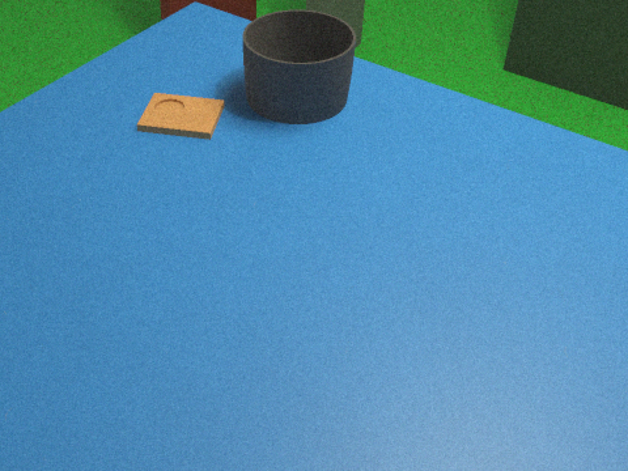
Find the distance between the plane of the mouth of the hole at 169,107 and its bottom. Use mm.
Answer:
~4 mm
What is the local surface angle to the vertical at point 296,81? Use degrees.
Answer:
~2°
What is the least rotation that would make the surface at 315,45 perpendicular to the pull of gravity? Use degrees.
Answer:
~87°
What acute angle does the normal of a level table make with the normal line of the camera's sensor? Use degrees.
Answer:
~49°
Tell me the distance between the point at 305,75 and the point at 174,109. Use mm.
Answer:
~164 mm
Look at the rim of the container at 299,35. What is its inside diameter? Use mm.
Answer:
~123 mm
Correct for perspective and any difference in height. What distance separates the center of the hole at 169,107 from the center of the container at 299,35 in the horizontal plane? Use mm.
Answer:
~155 mm
